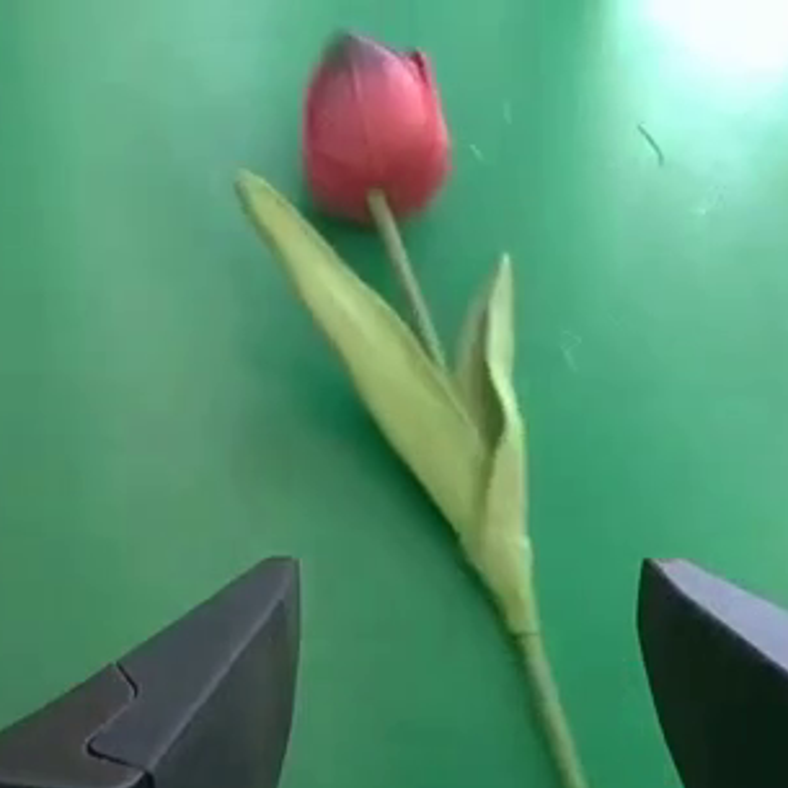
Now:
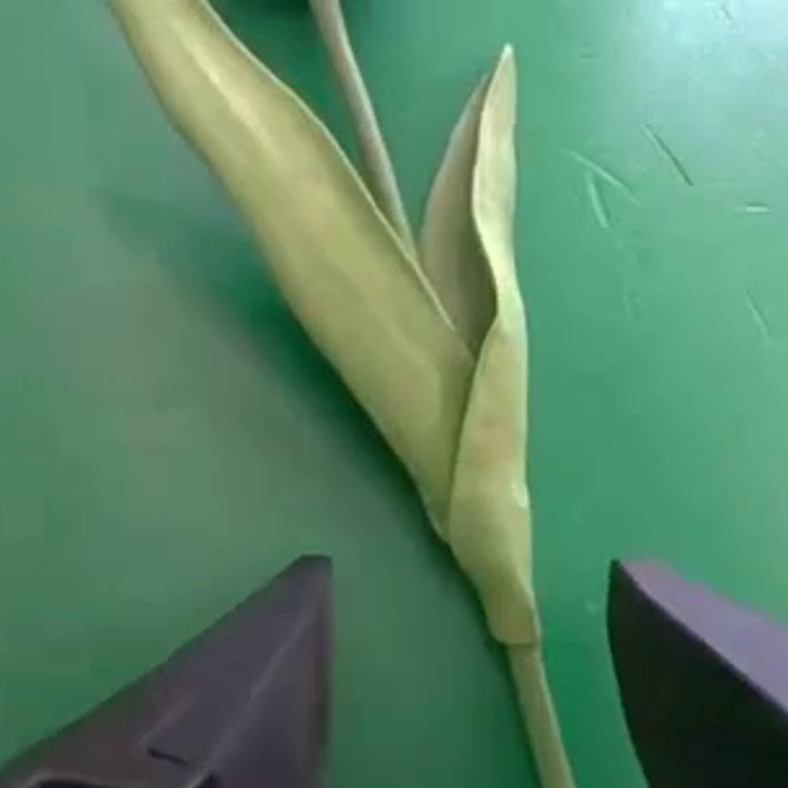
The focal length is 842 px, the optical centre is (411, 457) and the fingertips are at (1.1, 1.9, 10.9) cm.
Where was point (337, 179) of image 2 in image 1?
[401, 342]
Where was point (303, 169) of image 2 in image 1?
[381, 337]
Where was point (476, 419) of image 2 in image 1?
[496, 491]
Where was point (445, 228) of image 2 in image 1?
[470, 370]
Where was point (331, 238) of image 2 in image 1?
[400, 380]
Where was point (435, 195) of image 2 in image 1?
[462, 349]
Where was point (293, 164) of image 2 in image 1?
[375, 334]
